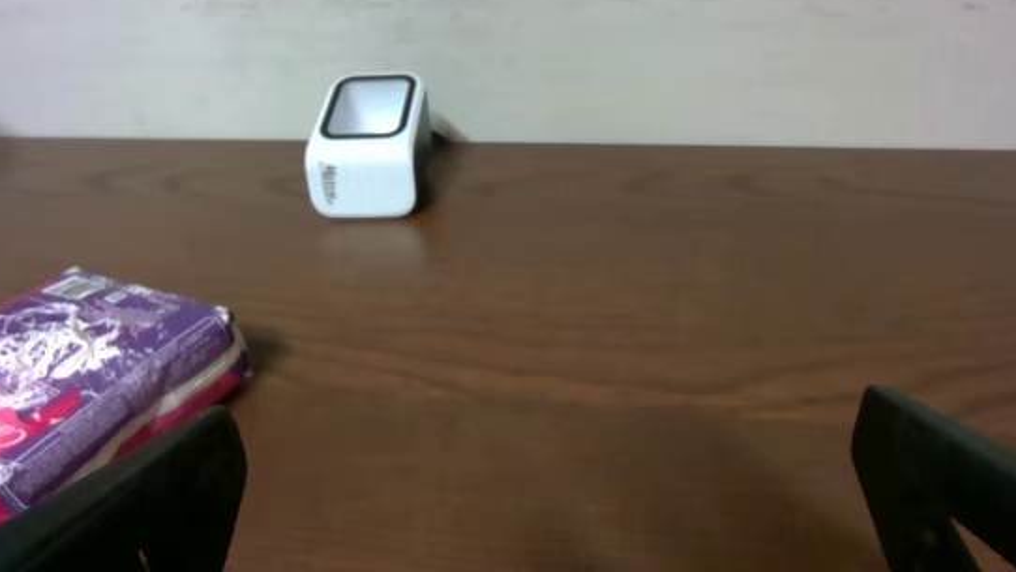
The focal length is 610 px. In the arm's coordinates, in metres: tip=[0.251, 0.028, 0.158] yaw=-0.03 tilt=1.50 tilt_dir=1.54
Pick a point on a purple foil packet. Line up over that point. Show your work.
Purple foil packet: pixel (70, 387)
Where the gripper would land: below the image
Gap right in the image ≈ -0.211 m
Gap up in the image ≈ 0.133 m
Image right, in the arm's axes = (cos(yaw), sin(yaw)) = (cos(-0.03), sin(-0.03)) = (1.000, -0.030)
Image up, in the arm's axes = (-sin(yaw), cos(yaw)) = (0.030, 1.000)
Move = gap right × image right + gap up × image up = -0.211 × (1.000, -0.030) + 0.133 × (0.030, 1.000) = (-0.207, 0.139) m
New position = tip + move = (0.251, 0.028) + (-0.207, 0.139) = (0.044, 0.167) m
Length of the move = √((-0.207)² + 0.139²) = 0.249 m
Already lined up (within 0.02 m)? 0.249 ≥ 0.02, so no
